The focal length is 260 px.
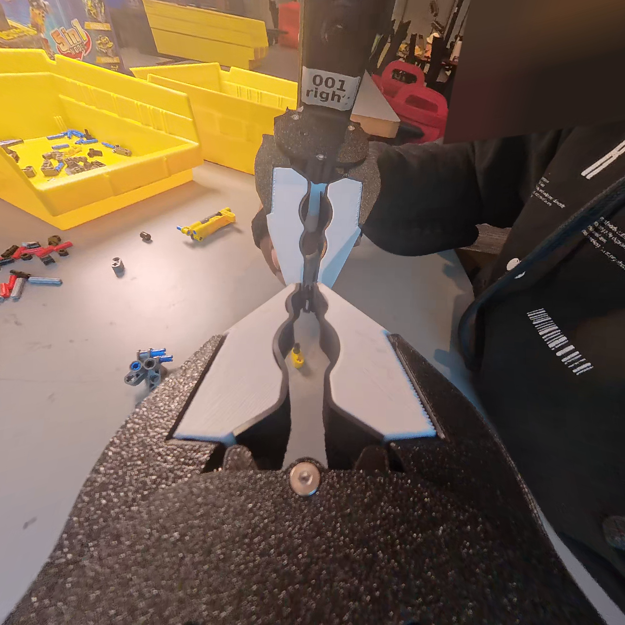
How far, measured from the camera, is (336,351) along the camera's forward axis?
96mm

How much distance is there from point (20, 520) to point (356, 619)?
0.619 ft

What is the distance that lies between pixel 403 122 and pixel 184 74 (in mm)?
694

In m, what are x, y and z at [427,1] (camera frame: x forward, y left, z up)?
(4.229, -1.861, 5.016)

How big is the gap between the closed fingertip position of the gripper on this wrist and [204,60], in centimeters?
97.9

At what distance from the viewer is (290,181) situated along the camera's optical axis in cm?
18.2

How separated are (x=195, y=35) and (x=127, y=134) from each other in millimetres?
578

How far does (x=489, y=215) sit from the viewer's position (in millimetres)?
332

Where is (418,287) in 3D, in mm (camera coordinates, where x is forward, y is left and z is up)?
(298, -121, 29)

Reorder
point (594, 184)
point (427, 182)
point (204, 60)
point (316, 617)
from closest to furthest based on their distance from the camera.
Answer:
point (316, 617)
point (594, 184)
point (427, 182)
point (204, 60)

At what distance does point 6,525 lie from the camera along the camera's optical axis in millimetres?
129

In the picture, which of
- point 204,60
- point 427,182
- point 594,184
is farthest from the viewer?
point 204,60

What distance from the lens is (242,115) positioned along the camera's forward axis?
37.2cm

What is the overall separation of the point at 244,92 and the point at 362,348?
64.8 cm

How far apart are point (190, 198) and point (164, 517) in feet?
1.31

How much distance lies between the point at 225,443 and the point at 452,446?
0.05 metres

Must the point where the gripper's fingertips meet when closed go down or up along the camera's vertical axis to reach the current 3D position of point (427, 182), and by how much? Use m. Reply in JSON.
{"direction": "up", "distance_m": 0.138}

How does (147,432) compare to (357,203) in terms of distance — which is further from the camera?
(357,203)

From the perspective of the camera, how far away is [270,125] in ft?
1.21

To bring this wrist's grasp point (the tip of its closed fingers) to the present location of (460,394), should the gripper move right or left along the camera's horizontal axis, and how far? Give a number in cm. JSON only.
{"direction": "right", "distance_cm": 4.2}

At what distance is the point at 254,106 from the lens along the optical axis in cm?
35.6

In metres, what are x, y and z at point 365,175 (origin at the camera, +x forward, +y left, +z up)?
(0.193, -0.039, 0.100)

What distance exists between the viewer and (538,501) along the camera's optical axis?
166mm

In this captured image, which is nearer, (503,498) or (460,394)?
(503,498)

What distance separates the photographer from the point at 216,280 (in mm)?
263

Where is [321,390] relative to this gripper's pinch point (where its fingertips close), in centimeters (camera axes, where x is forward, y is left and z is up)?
(4.6, -0.7, -7.4)

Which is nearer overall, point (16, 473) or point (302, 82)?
point (16, 473)
